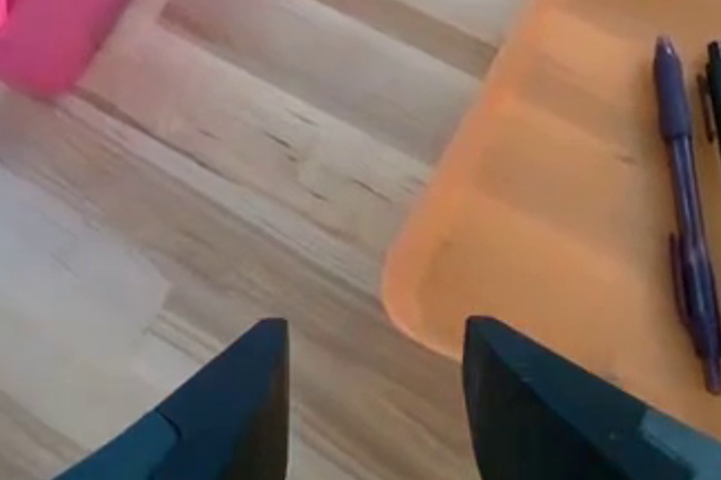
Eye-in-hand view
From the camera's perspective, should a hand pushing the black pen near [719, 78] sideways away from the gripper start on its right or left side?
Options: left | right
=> left
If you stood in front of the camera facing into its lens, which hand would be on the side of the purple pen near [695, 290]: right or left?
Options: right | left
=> left
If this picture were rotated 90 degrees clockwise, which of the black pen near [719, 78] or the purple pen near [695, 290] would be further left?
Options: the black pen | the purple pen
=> the purple pen
